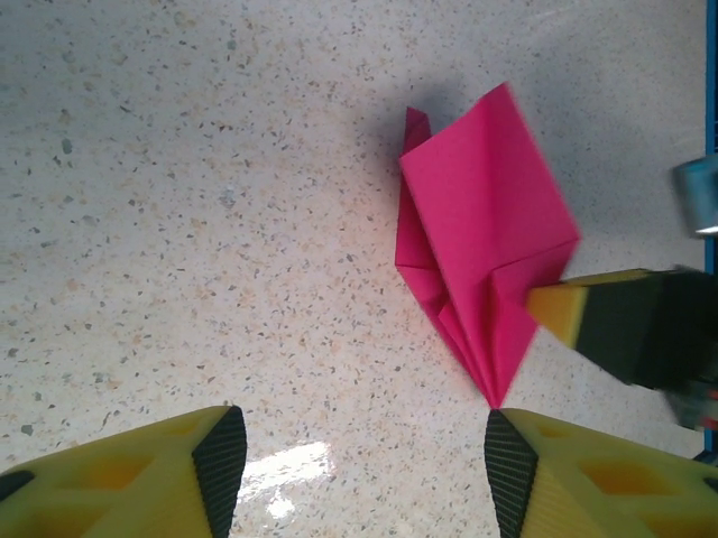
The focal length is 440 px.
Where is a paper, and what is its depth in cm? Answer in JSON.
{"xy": [487, 232], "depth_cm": 26.0}
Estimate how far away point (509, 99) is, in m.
0.24
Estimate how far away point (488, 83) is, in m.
0.31
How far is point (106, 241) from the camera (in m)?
0.17
